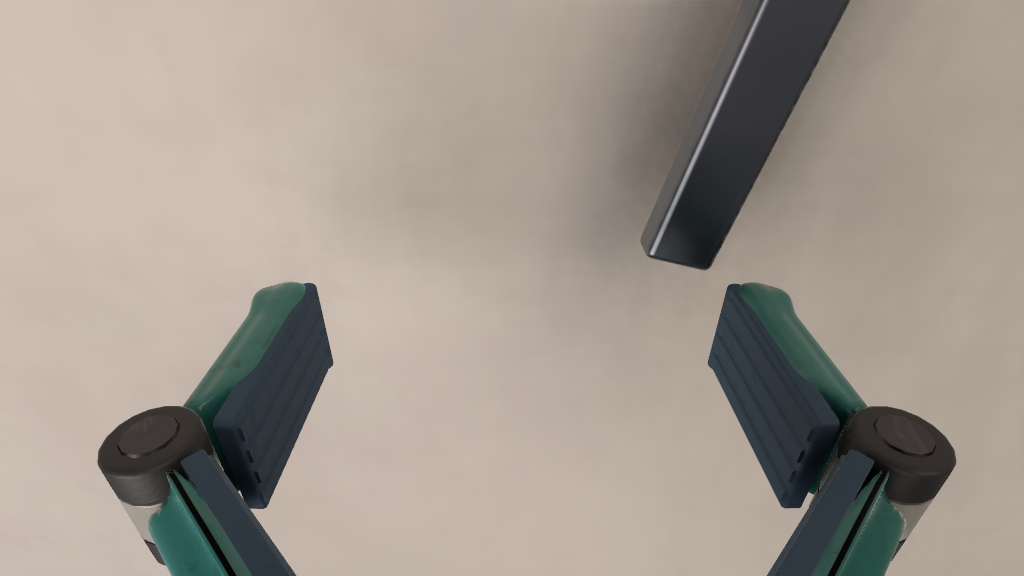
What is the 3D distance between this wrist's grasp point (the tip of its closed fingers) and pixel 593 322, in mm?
54

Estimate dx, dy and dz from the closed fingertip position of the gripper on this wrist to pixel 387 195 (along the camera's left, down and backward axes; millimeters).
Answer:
(38, -35, -23)

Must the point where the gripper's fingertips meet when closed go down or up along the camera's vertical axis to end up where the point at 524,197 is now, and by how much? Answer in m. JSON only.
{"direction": "up", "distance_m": 0.035}

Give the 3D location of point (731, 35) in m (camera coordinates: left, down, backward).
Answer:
(-0.046, -0.053, -0.116)

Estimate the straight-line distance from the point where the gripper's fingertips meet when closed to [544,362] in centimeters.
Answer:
6.0

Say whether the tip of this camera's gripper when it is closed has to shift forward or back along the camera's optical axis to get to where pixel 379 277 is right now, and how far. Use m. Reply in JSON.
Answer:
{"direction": "forward", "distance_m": 0.038}

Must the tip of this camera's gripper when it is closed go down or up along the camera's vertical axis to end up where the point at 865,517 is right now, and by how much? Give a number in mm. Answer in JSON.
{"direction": "down", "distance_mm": 24}

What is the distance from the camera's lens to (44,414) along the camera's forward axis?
205mm

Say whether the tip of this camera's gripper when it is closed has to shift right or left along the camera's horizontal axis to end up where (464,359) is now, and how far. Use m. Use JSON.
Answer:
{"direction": "left", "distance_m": 0.019}

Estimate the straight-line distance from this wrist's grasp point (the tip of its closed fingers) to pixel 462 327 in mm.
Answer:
52

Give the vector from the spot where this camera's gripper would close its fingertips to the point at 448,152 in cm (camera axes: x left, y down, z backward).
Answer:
(2.0, -4.6, -1.6)

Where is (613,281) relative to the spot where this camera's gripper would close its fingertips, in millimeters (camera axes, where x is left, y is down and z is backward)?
(-30, -11, -39)

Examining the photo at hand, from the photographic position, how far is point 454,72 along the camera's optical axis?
0.461 feet

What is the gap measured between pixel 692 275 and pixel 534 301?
0.051m

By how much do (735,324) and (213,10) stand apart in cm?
14.4

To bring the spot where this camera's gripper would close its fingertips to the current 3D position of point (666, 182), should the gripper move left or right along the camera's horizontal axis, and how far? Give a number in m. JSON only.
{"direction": "right", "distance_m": 0.035}

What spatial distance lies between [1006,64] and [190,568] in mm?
207

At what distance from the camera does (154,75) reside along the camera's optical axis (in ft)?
0.461

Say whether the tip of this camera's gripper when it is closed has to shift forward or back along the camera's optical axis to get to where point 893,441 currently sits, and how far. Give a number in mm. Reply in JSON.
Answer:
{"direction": "back", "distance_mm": 48}

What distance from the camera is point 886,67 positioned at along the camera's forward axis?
0.140 metres
